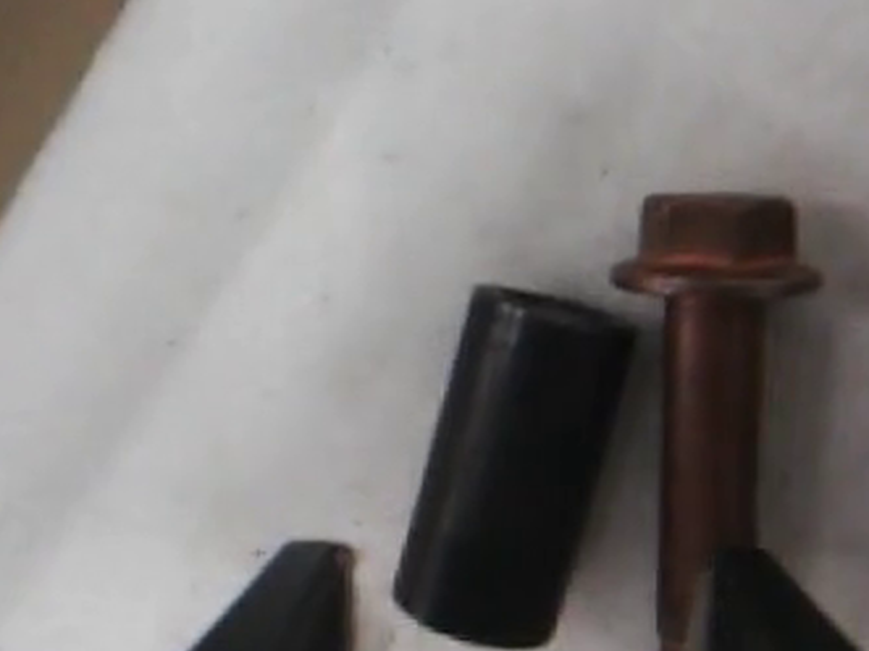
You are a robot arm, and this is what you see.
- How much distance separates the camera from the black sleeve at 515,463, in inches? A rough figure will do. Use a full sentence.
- The black sleeve at 515,463 has a depth from the camera of 5 inches.
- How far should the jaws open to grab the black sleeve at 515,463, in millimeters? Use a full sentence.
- The true width of the black sleeve at 515,463 is 17 millimeters.
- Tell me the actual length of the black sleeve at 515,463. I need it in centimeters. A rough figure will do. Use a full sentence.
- The longest measurement of the black sleeve at 515,463 is around 4 centimeters.
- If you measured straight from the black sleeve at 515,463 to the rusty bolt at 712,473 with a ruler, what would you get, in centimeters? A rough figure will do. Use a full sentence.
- The estimated distance from the rusty bolt at 712,473 to the black sleeve at 515,463 is 2 centimeters.
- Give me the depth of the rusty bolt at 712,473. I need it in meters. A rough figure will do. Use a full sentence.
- The rusty bolt at 712,473 is at a depth of 0.13 meters.
